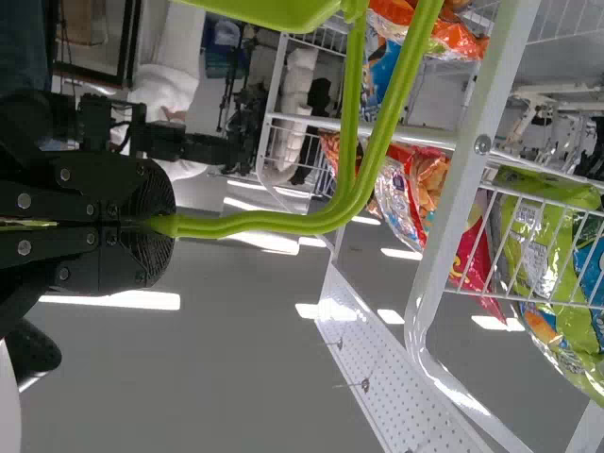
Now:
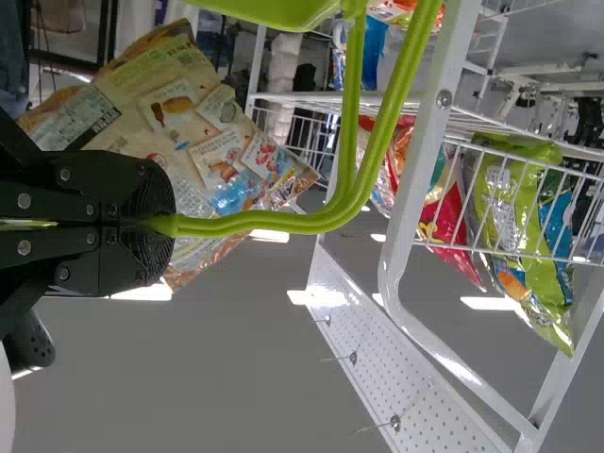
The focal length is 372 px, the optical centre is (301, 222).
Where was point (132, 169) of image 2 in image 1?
on the gripper
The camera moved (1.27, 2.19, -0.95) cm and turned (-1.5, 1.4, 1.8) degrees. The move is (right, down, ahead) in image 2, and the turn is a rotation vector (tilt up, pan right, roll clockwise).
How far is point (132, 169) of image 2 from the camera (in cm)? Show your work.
Match in image 1: it moves with the camera, so can't triangulate
Depth by eye ≈ 14.1 cm
